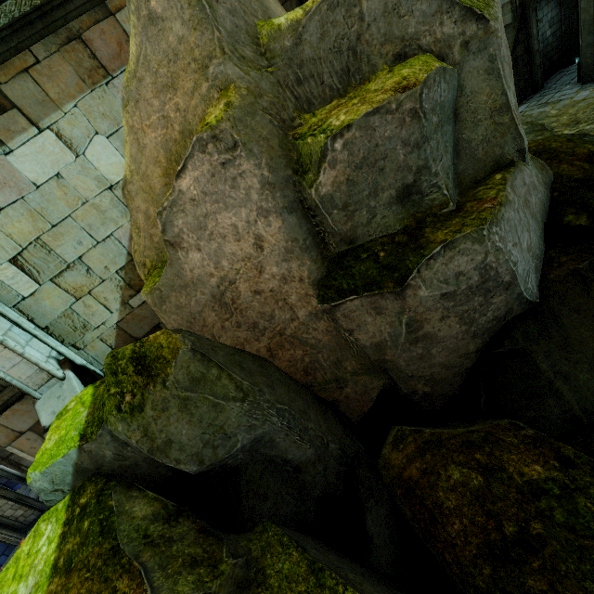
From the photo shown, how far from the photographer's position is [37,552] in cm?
246

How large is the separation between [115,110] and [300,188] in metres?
4.15

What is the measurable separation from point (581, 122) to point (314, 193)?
14586mm

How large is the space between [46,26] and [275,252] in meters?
5.00

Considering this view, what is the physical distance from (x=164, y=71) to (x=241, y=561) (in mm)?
4832

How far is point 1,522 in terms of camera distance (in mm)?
8953

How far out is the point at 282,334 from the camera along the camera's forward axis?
160 inches

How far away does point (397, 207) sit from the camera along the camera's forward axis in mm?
3264

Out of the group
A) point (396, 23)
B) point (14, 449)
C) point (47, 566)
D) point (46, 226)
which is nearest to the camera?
point (47, 566)

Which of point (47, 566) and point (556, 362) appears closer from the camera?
point (47, 566)

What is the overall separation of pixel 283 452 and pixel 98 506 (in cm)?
162

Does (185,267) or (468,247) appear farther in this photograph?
(185,267)

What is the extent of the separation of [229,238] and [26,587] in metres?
3.43

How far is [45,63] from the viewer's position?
4637 mm

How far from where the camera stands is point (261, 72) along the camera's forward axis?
343cm

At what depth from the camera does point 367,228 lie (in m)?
3.41

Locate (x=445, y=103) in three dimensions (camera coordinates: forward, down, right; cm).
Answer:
(308, -201, 155)

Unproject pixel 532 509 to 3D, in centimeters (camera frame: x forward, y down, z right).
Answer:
(238, 170, 188)

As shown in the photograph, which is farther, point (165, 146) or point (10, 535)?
point (10, 535)

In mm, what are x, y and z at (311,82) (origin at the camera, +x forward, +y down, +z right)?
(3525, -2550, 171)

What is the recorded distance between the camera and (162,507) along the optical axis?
254 cm

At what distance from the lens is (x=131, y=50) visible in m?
3.54

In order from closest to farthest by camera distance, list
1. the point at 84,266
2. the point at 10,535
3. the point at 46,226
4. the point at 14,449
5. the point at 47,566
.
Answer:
the point at 47,566, the point at 46,226, the point at 84,266, the point at 14,449, the point at 10,535
